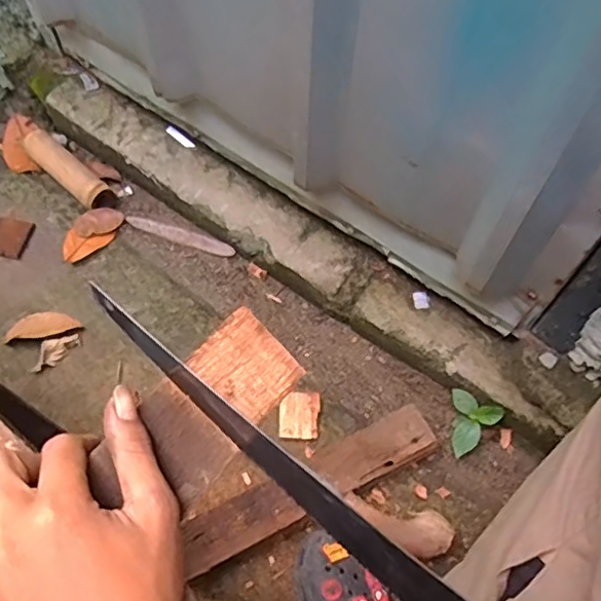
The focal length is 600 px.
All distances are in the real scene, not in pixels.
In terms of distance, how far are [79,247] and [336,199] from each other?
403 mm

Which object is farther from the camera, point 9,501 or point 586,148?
point 586,148

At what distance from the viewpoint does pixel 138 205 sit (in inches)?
38.91

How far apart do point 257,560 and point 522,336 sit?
0.430 m

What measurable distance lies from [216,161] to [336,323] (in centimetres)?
31.2

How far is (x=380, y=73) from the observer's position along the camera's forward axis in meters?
0.581

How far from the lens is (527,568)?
1.738 feet

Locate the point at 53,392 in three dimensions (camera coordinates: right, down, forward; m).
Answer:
(-0.338, 0.127, 0.825)

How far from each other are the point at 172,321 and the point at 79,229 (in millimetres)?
215

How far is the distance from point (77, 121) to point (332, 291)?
1.679 ft

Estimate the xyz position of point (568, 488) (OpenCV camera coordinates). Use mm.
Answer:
(241, 169, 545)

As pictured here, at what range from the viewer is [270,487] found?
73.0 cm

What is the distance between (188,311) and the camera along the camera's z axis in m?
0.886

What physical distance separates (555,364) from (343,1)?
0.497 m

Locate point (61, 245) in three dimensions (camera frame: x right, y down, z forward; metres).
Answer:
(-0.372, -0.086, 0.934)

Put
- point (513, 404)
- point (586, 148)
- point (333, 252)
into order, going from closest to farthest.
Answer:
1. point (586, 148)
2. point (513, 404)
3. point (333, 252)

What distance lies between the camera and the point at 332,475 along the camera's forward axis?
726mm

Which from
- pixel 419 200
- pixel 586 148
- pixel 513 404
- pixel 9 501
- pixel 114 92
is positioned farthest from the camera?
pixel 114 92

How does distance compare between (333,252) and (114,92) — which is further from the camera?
(114,92)

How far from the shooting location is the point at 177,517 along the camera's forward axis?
293 millimetres

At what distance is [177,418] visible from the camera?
32.4 cm

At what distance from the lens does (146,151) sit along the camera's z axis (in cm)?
94.8

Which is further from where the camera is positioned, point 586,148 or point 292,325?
point 292,325
